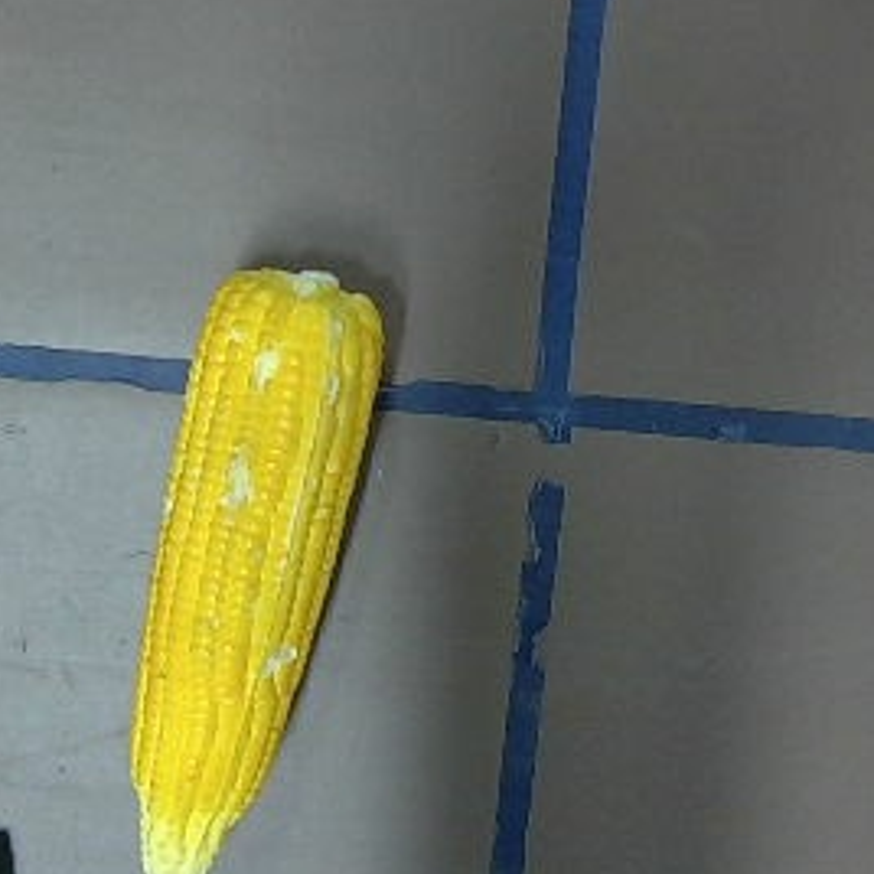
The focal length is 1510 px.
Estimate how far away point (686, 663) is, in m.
0.454
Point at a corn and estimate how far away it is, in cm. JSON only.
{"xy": [285, 376], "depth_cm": 39.6}
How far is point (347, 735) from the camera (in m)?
0.459
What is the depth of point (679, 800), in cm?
45.9
